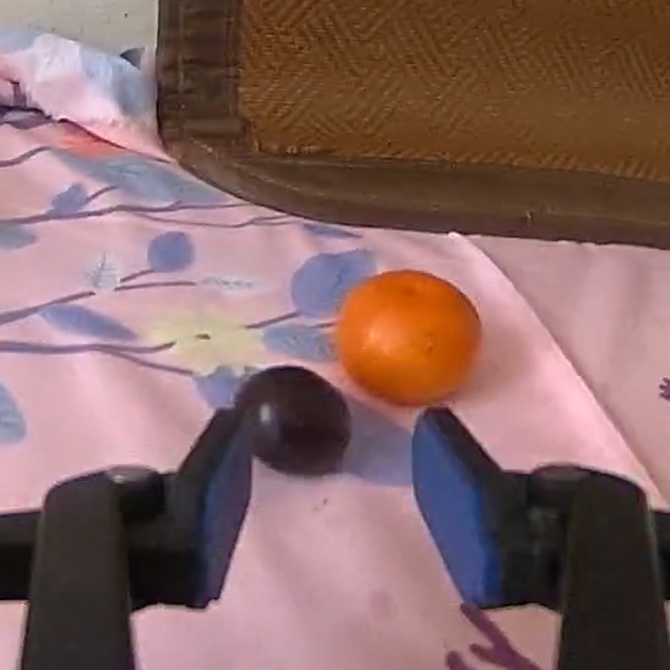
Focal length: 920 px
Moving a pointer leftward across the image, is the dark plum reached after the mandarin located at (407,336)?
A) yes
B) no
A) yes
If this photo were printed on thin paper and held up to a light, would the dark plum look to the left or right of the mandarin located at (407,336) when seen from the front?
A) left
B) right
A) left
